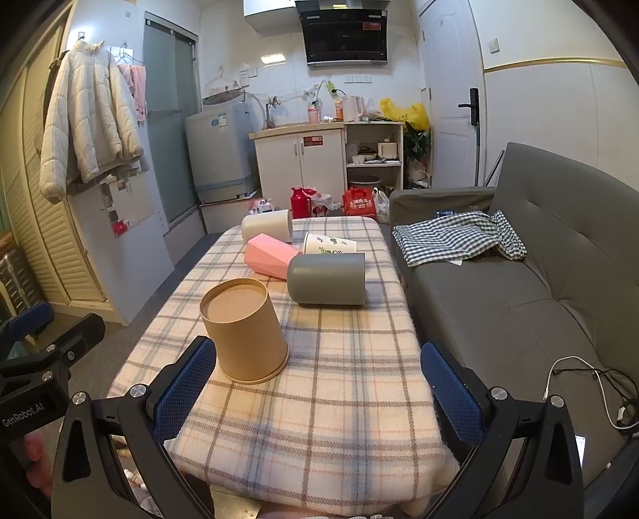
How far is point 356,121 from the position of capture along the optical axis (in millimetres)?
1693

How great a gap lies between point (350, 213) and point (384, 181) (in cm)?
54.5

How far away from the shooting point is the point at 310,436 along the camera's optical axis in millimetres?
184

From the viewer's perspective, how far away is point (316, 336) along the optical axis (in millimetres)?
294

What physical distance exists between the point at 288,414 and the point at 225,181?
1.95 metres

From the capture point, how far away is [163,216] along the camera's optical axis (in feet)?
4.77

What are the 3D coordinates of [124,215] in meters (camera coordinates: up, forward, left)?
(0.293, 1.037, 1.099)

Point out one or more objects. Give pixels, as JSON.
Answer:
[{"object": "grey sofa", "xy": [559, 280]}]

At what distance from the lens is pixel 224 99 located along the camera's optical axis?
1.76 m

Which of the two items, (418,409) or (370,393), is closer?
(418,409)

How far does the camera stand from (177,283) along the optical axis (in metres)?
1.38

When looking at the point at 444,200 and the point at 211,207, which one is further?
the point at 211,207

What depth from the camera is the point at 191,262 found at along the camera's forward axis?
1622 mm

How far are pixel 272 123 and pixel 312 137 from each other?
0.54 metres

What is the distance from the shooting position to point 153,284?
1306 millimetres

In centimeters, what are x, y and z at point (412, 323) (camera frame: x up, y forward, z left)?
(-7.2, 29.8, -12.0)

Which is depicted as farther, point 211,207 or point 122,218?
point 211,207

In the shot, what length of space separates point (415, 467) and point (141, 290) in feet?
5.09
